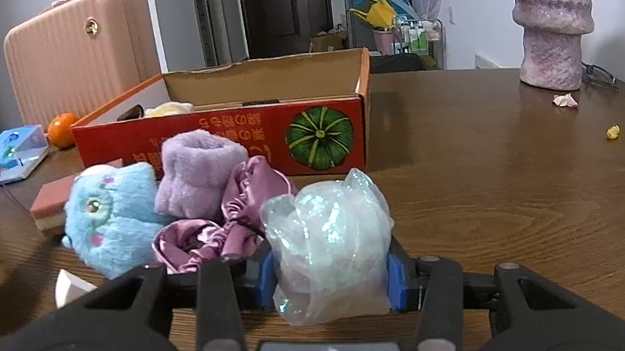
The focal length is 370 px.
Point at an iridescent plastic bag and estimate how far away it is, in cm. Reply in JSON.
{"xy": [328, 234], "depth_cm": 11.6}
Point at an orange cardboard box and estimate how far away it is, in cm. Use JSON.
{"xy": [298, 112], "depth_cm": 29.9}
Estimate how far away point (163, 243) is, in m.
0.216
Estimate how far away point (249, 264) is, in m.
0.105
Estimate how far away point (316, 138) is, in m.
0.309
